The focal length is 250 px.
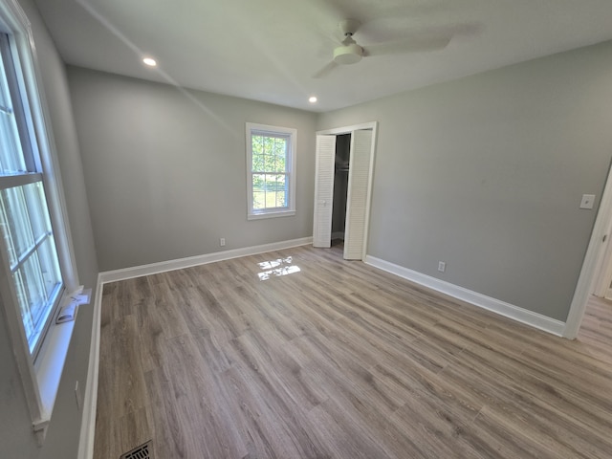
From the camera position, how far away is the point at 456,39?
2.02 m

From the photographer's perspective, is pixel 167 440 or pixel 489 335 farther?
pixel 489 335

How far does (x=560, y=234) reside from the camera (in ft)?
7.61

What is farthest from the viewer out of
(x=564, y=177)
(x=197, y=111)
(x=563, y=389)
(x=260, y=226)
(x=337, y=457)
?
(x=260, y=226)

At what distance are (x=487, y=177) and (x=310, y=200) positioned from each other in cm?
292

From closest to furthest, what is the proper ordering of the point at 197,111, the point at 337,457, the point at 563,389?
the point at 337,457, the point at 563,389, the point at 197,111

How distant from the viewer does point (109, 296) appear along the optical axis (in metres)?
2.81

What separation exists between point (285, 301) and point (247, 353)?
33.9 inches

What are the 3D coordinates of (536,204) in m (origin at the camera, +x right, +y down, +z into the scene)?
(2.21, -0.24, 2.41)

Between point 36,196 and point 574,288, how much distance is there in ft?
13.3

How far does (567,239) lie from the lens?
229cm

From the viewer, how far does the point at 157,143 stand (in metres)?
3.25

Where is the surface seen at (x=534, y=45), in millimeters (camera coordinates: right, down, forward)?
(1865, -1505, 2064)

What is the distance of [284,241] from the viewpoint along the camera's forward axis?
4797mm

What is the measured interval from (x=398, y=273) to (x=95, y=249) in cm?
394

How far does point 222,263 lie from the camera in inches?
154

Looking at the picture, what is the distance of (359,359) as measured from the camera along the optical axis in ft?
6.57

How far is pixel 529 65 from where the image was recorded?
2.33 meters

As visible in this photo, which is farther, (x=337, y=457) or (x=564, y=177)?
(x=564, y=177)

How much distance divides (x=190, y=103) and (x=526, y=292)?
451 centimetres

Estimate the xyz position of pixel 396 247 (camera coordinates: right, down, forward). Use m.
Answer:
(1.32, 0.26, 3.70)

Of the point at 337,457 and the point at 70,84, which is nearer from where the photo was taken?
the point at 337,457

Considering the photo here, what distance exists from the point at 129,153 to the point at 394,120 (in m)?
3.46
